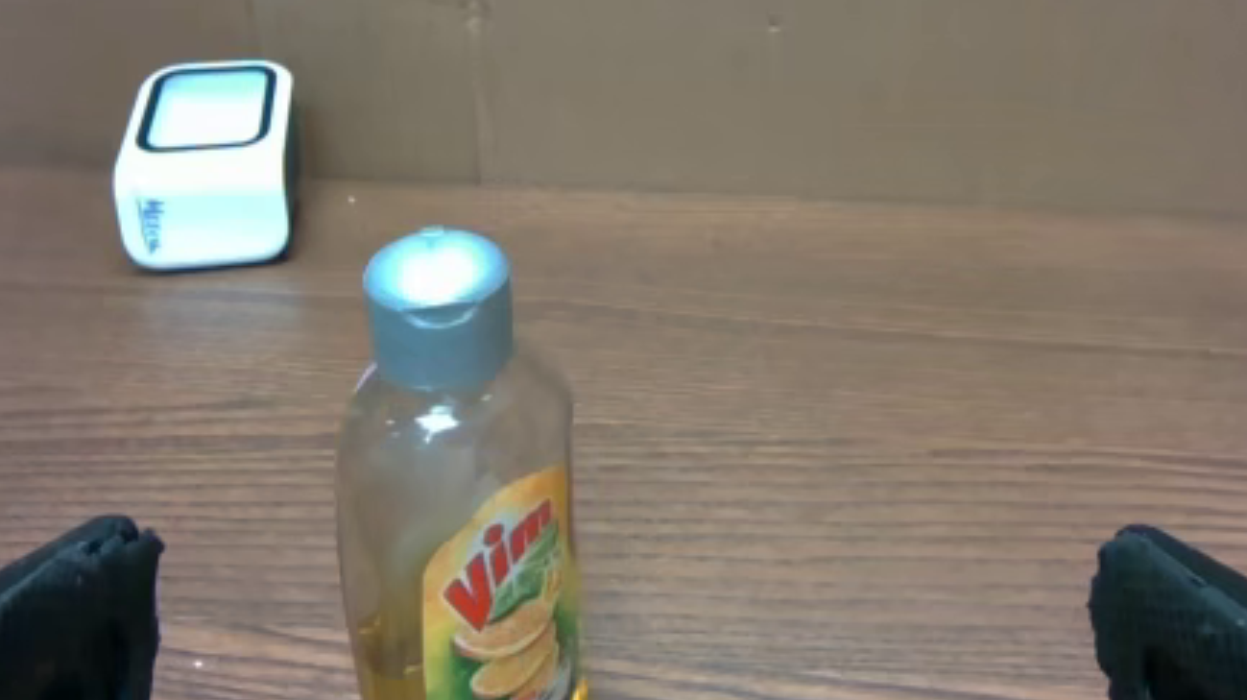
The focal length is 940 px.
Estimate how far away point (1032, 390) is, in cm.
43.4
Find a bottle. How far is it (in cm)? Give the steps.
Location: (456, 447)
Edges: (339, 496), (569, 484)
Apparent size = √((569 − 339)² + (496 − 484)²) = 230 px
Physical size ≈ 5.3 cm
Distance from the camera = focal length × physical size ÷ apparent size = 940 × 5.3 ÷ 230 = 21.7 cm
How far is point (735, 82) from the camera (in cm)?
60.2
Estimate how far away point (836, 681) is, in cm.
29.3
